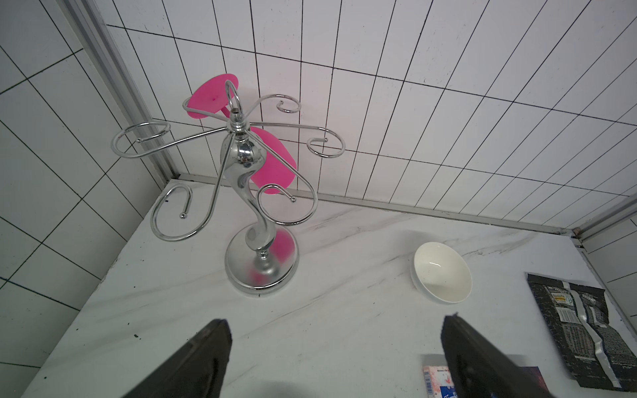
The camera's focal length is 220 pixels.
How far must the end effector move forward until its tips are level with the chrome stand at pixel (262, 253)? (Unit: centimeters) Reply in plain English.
The forward distance from the fingertips along the gripper's pointing direction to the chrome stand at pixel (262, 253) is 28.6 centimeters.

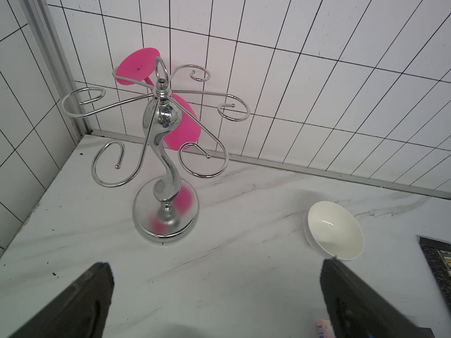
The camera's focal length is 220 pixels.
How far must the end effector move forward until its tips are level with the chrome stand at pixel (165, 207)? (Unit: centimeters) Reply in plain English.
The forward distance from the fingertips along the gripper's pointing direction to the chrome stand at pixel (165, 207) is 30.4 centimeters.

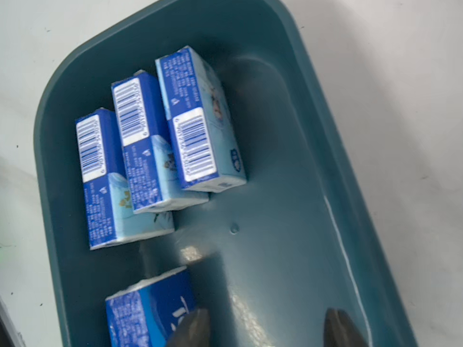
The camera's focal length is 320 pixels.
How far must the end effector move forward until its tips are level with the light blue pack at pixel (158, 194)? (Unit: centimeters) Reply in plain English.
The forward distance from the fingertips along the gripper's pointing direction to the light blue pack at pixel (158, 194) is 8.4 centimeters.

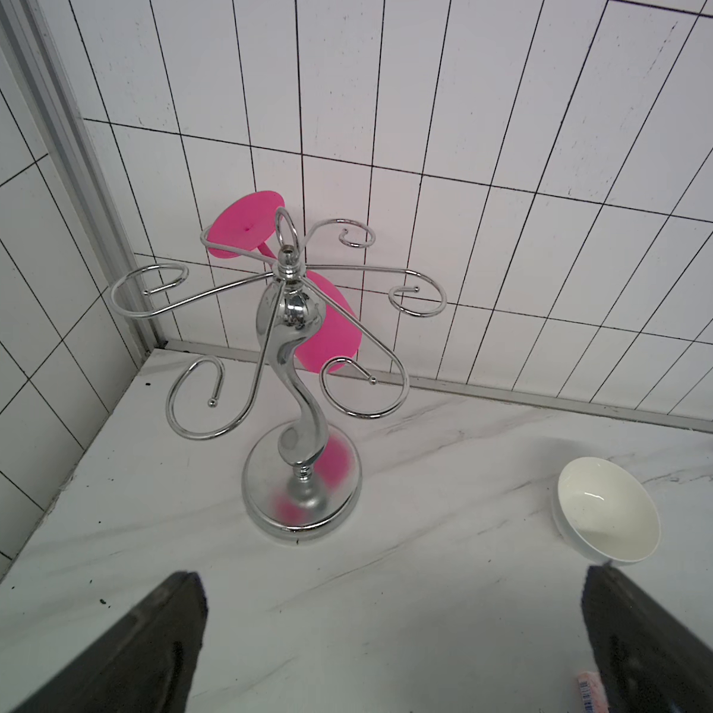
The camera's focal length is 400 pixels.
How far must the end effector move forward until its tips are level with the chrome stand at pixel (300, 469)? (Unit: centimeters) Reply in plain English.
The forward distance from the fingertips along the gripper's pointing direction to the chrome stand at pixel (300, 469) is 30.8 centimeters.

